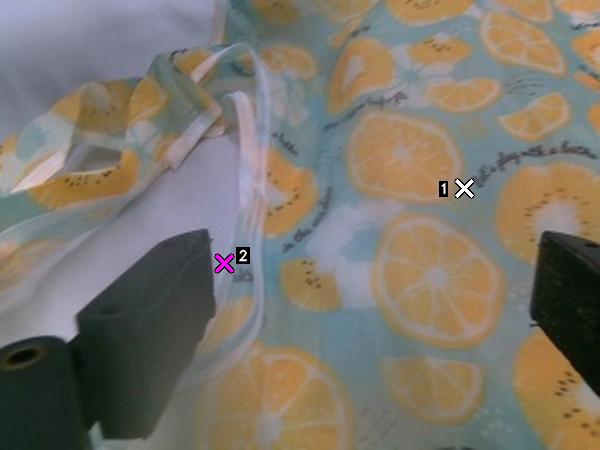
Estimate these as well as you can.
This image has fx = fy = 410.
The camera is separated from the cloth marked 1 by 6.3 inches.
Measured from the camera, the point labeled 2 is 6.8 inches away.
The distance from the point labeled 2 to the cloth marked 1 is 4.1 inches.
